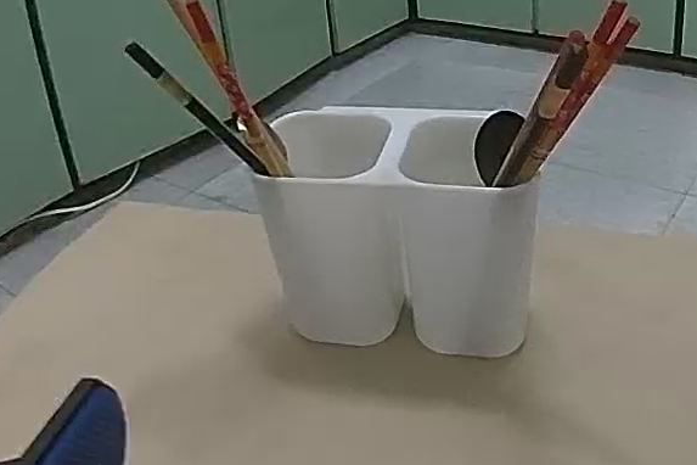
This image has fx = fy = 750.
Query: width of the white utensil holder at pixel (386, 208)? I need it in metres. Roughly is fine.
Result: around 0.14 m
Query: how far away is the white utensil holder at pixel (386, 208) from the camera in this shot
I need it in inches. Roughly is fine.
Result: around 15 in
